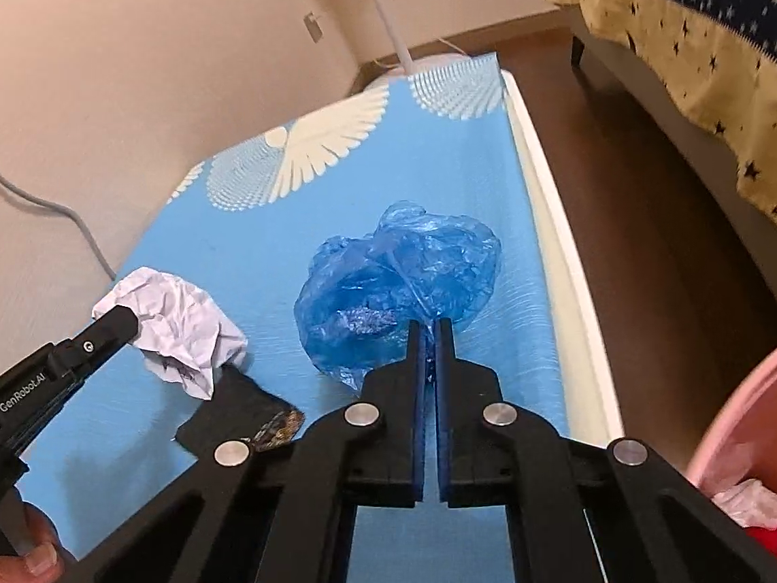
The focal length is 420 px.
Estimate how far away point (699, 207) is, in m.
0.64
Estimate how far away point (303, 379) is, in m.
0.22
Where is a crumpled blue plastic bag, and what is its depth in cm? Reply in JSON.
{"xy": [401, 276], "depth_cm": 13.0}
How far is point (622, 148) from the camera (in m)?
0.82
